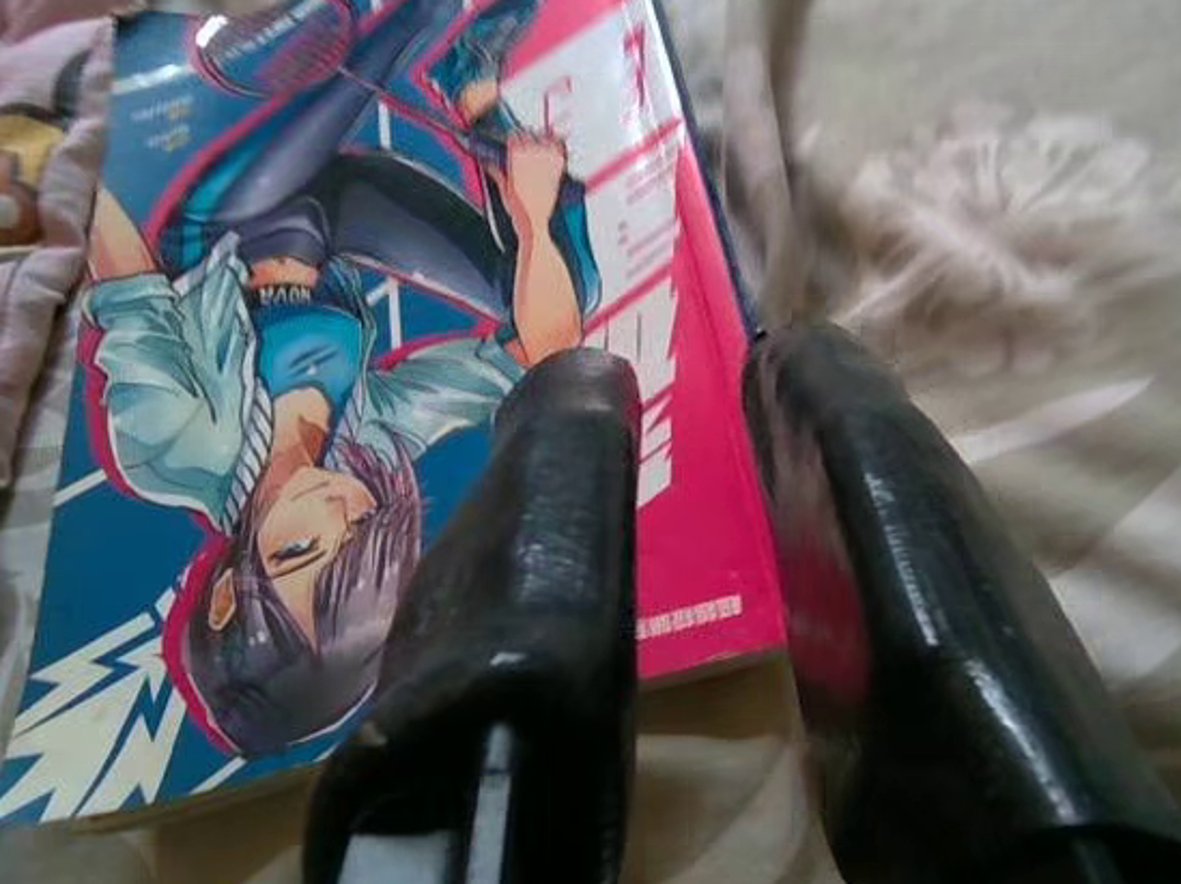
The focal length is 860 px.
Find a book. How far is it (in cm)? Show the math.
Location: (409, 181)
Endpoints: (70, 424), (728, 254)
Size in the image = √((728 − 70)² + (424 − 254)²) = 680 px
True size ≈ 14.5 cm
Depth = focal length × true size ÷ size in the image = 860 × 14.5 ÷ 680 = 18.3 cm
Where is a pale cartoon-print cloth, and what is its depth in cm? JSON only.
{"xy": [1044, 134], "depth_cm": 16.1}
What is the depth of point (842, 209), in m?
0.166
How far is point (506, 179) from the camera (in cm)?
18.7
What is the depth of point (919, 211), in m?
0.161
